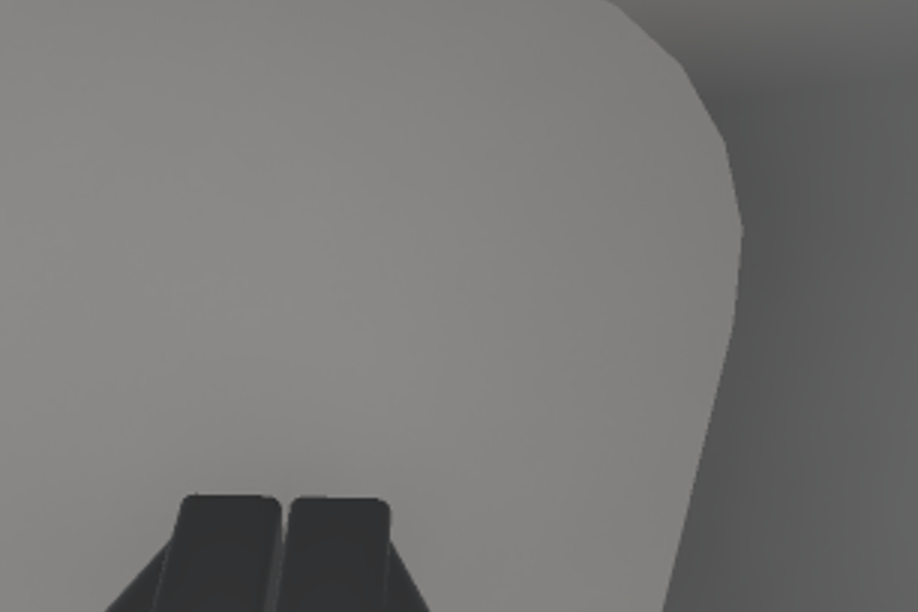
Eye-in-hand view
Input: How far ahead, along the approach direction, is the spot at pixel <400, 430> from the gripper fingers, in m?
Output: 0.010
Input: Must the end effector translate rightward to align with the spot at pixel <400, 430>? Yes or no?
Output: yes
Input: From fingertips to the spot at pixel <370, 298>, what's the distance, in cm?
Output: 2.7
